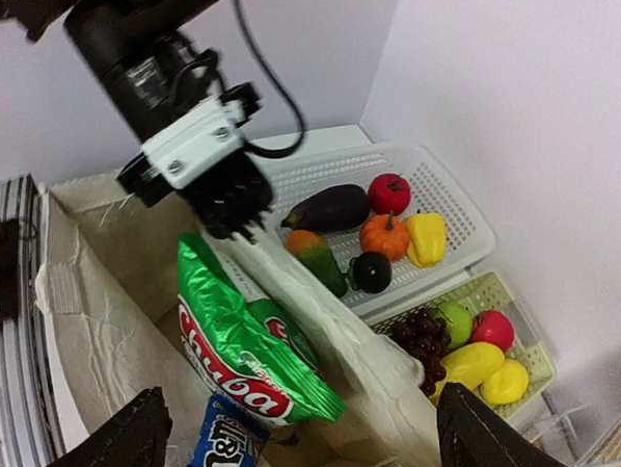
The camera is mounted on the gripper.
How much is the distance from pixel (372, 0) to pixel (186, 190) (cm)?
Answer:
Approx. 62.7 cm
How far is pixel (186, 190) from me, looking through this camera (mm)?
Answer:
Approx. 146 mm
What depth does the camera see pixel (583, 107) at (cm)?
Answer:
Approx. 35.8 cm
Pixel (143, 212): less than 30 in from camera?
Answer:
Yes
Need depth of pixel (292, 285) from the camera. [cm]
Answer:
Approx. 24.7 cm
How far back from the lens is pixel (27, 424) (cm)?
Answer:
Approx. 32.3 cm
